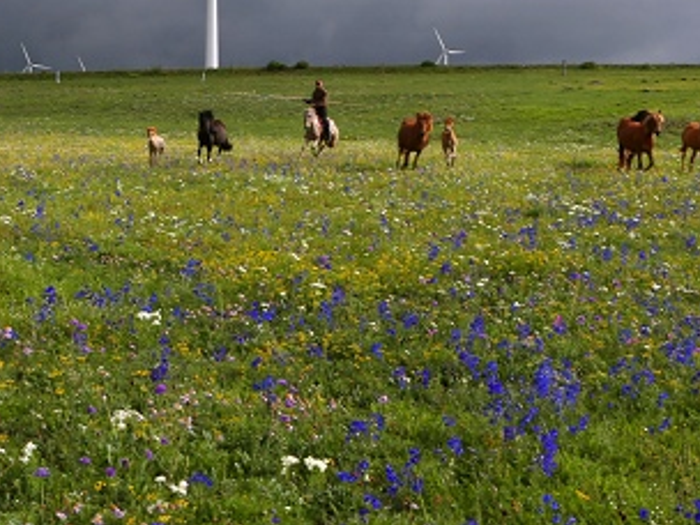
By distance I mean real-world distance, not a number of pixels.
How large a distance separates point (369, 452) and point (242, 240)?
7.95 m

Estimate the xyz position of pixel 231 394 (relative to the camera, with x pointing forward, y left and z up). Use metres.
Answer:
(10.09, 1.27, -1.37)

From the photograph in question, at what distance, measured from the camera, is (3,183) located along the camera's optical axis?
79.4 ft

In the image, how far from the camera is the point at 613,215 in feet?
67.8

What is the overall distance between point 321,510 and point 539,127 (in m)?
55.8

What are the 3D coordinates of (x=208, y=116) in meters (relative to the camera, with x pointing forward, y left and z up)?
(34.84, 5.27, 5.40)

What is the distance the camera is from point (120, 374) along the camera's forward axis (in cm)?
1031

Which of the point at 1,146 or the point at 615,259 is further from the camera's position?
the point at 1,146

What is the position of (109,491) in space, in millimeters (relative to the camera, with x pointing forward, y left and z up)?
(8064, 2049, -1933)

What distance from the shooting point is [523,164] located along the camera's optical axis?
35.1 metres

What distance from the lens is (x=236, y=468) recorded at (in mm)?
8720

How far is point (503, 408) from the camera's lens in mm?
10180

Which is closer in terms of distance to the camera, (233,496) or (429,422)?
(233,496)

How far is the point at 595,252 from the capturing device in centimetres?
1687

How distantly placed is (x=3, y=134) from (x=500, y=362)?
160 ft

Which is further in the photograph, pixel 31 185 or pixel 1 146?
pixel 1 146

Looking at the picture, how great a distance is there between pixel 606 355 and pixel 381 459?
156 inches

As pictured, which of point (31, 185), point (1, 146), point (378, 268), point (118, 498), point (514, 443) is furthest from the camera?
point (1, 146)

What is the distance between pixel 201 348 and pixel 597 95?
247ft

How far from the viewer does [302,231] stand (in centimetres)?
1787

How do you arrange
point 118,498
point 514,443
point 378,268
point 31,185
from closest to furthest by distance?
point 118,498 → point 514,443 → point 378,268 → point 31,185

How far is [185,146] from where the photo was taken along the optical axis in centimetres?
4365

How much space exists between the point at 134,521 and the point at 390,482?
7.67 feet
